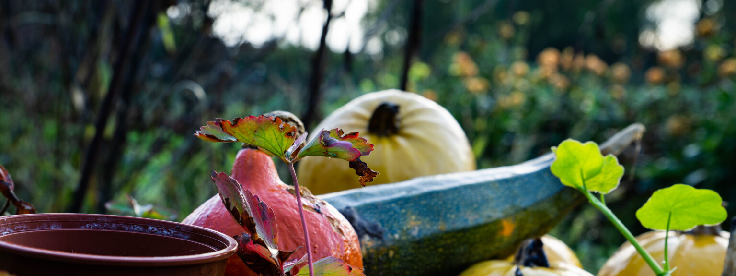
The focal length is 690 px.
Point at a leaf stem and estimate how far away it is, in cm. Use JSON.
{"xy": [667, 242], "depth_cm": 53.4}
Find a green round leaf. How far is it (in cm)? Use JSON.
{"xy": [682, 208], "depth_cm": 50.9}
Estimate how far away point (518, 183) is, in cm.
75.8
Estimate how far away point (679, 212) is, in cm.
51.2
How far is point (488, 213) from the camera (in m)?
0.709
